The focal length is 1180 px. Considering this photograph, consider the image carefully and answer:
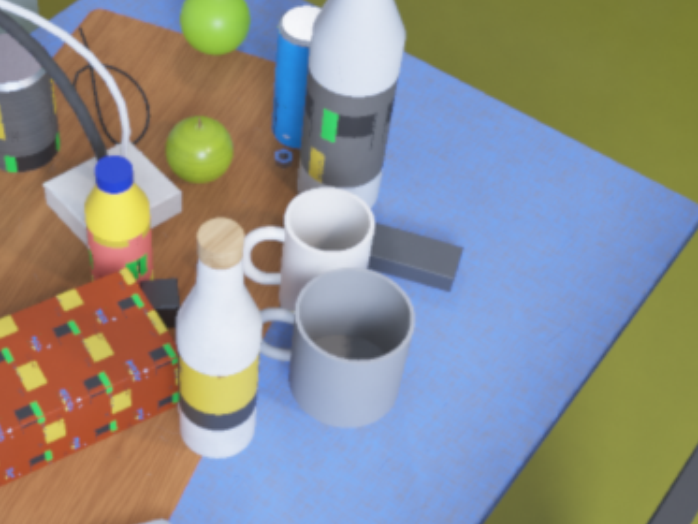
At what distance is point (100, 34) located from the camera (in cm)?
121.4

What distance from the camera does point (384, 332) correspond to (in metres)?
0.972

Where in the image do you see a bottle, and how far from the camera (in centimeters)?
(354, 66), 94.5 centimeters

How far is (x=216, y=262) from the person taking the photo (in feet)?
2.470

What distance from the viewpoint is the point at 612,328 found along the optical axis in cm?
103.4

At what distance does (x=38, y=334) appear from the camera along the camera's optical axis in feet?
2.913

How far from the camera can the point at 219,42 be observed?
3.847 feet

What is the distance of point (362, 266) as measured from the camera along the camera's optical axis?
95.9cm

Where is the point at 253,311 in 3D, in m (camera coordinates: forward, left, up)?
(0.814, 0.066, -0.034)

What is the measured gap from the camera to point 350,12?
3.034ft
